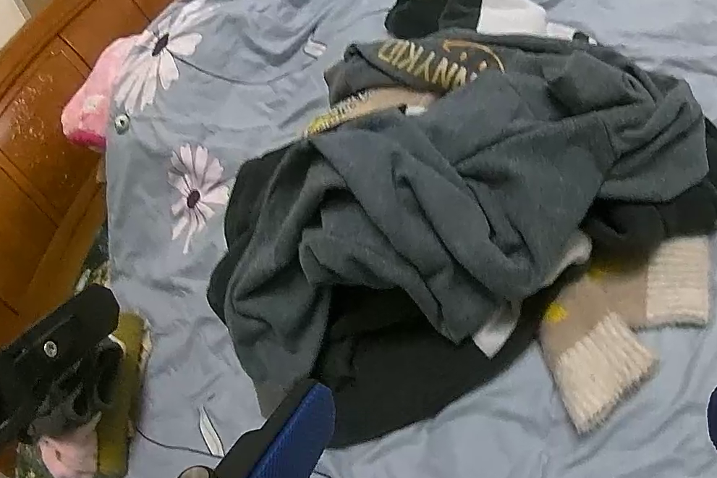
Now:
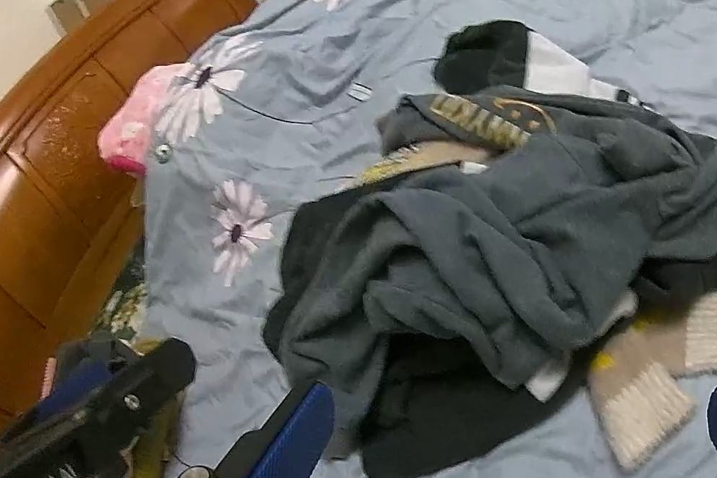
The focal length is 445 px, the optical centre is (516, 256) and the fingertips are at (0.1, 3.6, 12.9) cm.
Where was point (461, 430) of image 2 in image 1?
[409, 389]
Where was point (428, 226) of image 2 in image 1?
[359, 167]
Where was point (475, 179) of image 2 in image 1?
[416, 119]
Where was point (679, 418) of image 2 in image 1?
[638, 375]
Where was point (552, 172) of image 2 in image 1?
[495, 108]
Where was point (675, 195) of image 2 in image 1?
[629, 129]
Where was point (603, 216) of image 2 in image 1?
[548, 152]
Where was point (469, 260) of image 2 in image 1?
[402, 201]
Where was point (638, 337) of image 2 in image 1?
[593, 286]
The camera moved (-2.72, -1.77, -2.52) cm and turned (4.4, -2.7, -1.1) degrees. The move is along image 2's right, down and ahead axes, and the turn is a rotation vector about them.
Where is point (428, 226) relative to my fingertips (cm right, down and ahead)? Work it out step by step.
Same point in image 1: (359, 167)
Lens distortion: too large to triangulate
Depth ≈ 32.0 cm
Right of the camera ≈ -6.5 cm
Down from the camera ≈ -2.2 cm
From the fingertips = (right, down, depth) − fingertips = (-6.5, -2.2, 32.0) − (0.1, 3.6, 12.9) = (-6.6, -5.8, 19.1) cm
Between the fingers? no
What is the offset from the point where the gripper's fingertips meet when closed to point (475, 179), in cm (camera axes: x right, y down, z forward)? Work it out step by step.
Same point in image 1: (416, 119)
Lens distortion: too large to triangulate
Depth ≈ 35.3 cm
Right of the camera = (x − centre x) × depth ÷ focal length = (475 − 516) × 35.3 ÷ 445 = -3.3 cm
Down from the camera = (y − centre y) × depth ÷ focal length = (179 − 256) × 35.3 ÷ 445 = -6.1 cm
From the fingertips = (right, down, depth) − fingertips = (-3.3, -6.1, 35.3) − (0.1, 3.6, 12.9) = (-3.4, -9.7, 22.4) cm
Between the fingers? no
